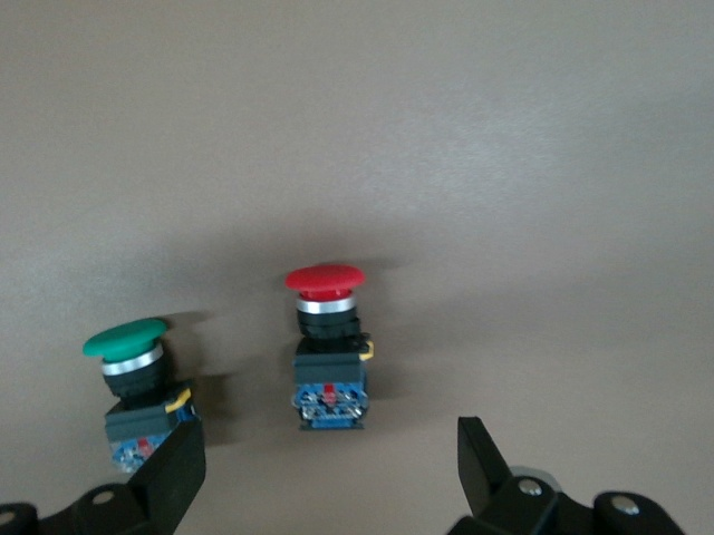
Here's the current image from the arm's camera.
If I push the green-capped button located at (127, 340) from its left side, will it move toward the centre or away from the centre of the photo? toward the centre
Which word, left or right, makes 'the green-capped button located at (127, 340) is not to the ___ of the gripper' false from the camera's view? left
